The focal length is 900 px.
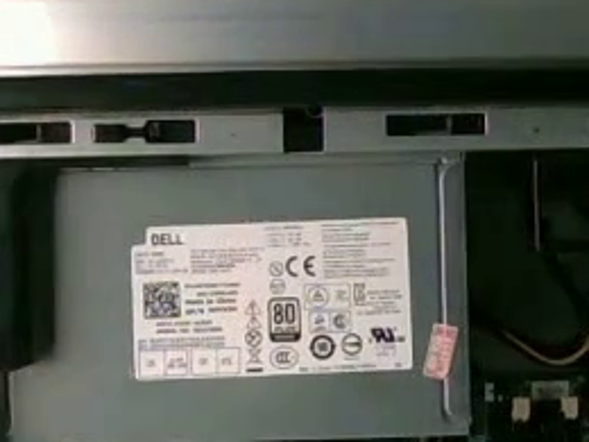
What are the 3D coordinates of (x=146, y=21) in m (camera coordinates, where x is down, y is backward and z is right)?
(-0.092, -0.418, -0.068)

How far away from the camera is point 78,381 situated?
0.842 feet

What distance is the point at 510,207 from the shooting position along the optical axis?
398 mm

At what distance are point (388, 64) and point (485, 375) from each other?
14.8 centimetres

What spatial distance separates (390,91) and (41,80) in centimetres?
9.5

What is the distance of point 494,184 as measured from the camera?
398 millimetres

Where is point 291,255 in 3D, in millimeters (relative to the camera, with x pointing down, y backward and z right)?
(9, -253, -1)

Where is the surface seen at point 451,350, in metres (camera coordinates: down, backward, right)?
(0.036, -0.250, 0.044)

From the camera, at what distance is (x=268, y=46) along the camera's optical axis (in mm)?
414

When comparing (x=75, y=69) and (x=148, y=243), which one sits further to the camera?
(x=75, y=69)

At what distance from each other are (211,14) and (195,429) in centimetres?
22.3

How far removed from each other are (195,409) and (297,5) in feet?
0.726

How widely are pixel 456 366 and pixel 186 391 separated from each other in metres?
0.076

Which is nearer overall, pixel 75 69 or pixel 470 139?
pixel 470 139

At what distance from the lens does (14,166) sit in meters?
0.250

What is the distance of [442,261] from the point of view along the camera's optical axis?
0.821 feet

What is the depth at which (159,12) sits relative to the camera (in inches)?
16.46

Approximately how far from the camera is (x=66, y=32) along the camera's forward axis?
42.1 cm

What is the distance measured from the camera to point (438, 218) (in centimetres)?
25.0

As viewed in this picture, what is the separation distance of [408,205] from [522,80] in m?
0.046

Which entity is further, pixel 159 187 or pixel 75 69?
pixel 75 69
